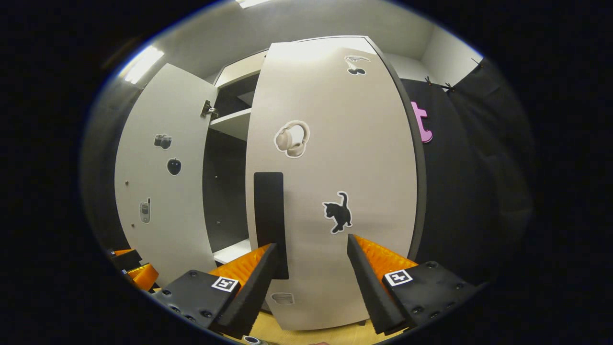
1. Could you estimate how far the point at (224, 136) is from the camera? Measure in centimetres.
43.4 cm
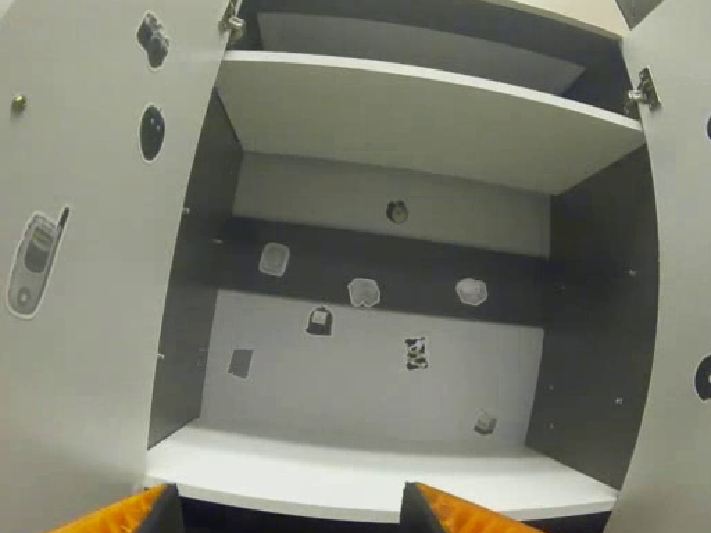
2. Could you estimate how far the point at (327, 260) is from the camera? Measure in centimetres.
63.3 cm
